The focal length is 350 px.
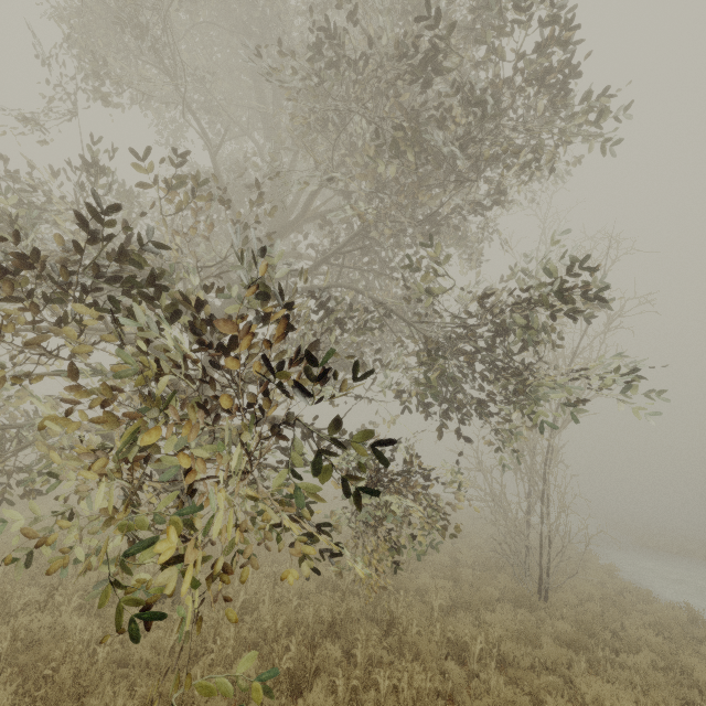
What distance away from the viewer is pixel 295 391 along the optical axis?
2229mm

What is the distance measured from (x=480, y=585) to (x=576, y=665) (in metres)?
3.51

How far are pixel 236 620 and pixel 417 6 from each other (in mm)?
8704

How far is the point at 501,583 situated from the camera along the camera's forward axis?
35.5 feet

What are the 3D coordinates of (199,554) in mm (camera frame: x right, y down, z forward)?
(-931, 1219, 2137)

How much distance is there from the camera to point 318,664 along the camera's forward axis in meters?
5.52

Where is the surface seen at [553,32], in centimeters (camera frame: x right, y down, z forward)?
(237, -379, 418)

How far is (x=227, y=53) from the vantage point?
33.5ft

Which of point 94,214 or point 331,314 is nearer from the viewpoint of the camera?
point 94,214

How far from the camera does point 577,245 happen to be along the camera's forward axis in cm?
350

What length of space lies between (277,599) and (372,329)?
6071mm

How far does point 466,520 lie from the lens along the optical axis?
70.9 feet

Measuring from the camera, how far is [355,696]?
5.21 metres

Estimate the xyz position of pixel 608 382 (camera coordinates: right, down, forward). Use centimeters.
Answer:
(312, 36, 431)

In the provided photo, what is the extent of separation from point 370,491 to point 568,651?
327 inches

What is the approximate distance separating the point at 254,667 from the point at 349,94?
9574 millimetres

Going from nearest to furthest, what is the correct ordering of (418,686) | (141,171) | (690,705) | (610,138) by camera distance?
(141,171), (610,138), (418,686), (690,705)

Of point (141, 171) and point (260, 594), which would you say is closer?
point (141, 171)

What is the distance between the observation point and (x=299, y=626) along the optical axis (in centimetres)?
695

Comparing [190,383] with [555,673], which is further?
[555,673]

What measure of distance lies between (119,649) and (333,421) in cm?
593

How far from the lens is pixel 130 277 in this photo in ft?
9.53

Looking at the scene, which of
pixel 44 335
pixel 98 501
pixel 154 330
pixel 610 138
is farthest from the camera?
pixel 610 138
